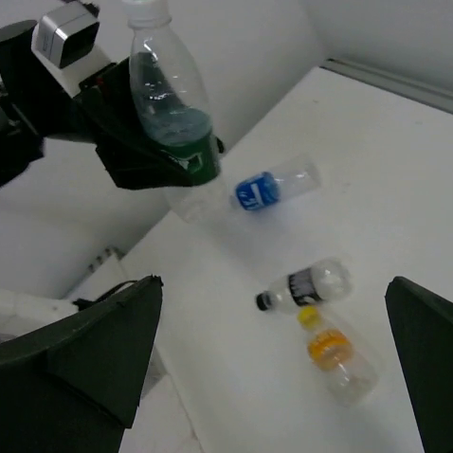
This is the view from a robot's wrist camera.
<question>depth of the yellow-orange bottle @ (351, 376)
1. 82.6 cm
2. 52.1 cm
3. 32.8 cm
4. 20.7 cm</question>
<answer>2. 52.1 cm</answer>
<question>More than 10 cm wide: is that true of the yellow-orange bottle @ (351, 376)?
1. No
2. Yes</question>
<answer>1. No</answer>
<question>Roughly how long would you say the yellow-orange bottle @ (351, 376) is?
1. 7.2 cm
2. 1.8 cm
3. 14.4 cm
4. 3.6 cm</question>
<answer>3. 14.4 cm</answer>
